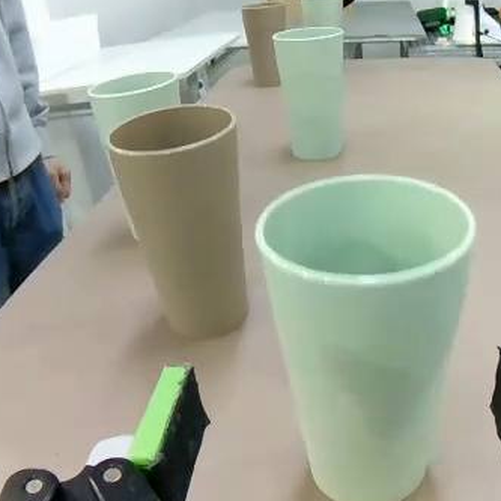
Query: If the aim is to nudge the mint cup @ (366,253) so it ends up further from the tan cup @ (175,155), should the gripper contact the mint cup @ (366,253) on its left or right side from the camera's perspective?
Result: left
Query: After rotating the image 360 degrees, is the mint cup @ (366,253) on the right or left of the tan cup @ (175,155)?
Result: right
